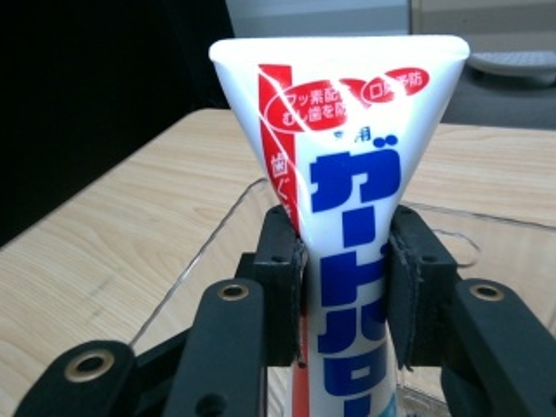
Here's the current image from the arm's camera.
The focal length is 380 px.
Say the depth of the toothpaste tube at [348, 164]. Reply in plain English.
3.2 in from the camera.

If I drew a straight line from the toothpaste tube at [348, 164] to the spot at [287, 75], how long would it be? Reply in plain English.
Looks like 0.9 in.

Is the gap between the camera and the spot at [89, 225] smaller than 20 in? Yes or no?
yes

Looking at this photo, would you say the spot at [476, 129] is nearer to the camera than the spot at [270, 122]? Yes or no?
no

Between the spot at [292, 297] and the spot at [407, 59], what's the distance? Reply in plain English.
Somewhere around 2.2 in.

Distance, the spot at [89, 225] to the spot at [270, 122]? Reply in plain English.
It's about 13.4 in.

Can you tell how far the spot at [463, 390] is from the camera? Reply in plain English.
Somewhere near 2.4 in.

